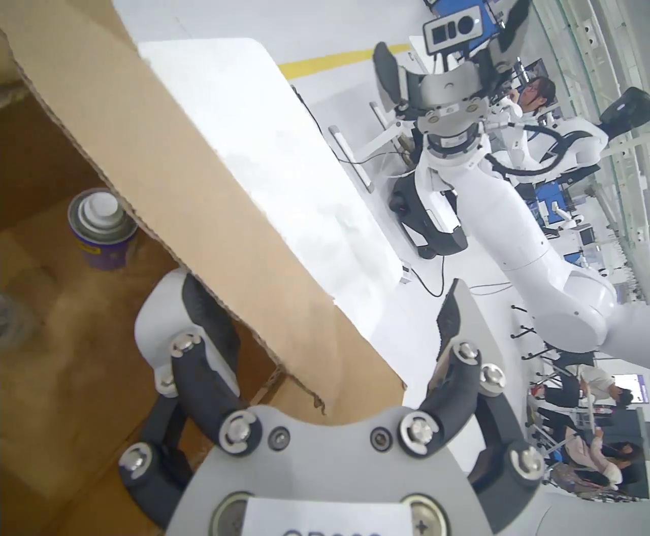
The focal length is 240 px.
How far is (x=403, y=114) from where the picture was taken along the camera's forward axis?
0.26 metres

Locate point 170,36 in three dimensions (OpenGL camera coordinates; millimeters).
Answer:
(-667, 969, -930)

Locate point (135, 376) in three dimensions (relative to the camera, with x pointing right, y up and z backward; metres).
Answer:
(-0.194, -0.109, -0.232)

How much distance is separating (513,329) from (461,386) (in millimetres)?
4317

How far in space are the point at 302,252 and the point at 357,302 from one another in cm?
15.4

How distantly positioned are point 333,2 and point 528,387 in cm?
529.2

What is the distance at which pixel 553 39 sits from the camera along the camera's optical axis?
3891 mm

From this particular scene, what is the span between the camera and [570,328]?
35.7 cm

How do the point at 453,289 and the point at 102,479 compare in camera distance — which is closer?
the point at 453,289

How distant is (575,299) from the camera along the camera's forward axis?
344mm

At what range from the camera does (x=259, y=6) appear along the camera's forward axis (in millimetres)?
1331

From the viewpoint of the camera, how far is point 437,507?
0.151ft

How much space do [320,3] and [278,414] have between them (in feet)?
8.96

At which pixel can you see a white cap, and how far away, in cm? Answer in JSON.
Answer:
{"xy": [104, 207], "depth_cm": 16.4}

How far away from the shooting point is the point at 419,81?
24.8 cm

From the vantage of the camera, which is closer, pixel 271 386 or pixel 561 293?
pixel 271 386

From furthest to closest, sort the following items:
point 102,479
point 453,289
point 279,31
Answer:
point 279,31 > point 102,479 > point 453,289

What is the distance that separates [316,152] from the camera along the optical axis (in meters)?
0.49
